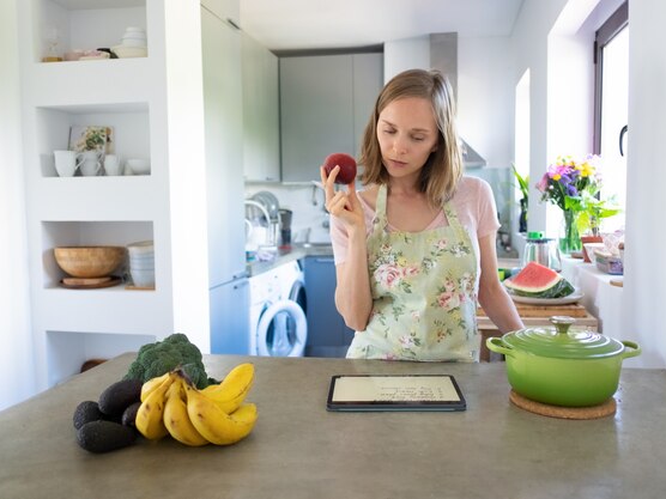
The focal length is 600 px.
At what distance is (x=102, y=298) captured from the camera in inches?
105

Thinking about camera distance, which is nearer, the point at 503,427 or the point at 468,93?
the point at 503,427

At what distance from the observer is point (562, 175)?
2644 mm

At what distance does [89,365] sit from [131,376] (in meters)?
2.04

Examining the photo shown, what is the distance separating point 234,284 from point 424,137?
2.10 m

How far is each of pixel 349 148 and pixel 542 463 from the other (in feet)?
14.4

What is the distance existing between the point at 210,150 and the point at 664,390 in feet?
7.96

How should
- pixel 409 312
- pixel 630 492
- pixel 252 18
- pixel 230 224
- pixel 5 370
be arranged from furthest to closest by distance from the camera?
1. pixel 252 18
2. pixel 230 224
3. pixel 5 370
4. pixel 409 312
5. pixel 630 492

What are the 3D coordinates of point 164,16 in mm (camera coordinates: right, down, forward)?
(-707, -983, 2528)

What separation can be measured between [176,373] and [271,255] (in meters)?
3.41

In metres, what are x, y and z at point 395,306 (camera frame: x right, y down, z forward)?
(0.16, 0.15, 1.55)

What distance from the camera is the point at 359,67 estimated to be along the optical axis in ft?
16.6

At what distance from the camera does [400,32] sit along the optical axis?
4.72 m

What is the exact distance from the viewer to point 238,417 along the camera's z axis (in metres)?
0.97

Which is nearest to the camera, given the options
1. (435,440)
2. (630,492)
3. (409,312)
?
(630,492)

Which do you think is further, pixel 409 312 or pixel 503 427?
pixel 409 312

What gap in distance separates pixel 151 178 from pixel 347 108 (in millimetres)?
2774

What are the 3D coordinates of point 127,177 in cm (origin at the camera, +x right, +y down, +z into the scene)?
(-89, -31, 262)

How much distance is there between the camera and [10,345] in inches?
103

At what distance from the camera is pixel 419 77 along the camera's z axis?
149cm

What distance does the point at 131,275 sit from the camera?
280 cm

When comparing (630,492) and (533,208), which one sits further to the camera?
(533,208)

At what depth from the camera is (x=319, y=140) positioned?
5.13m
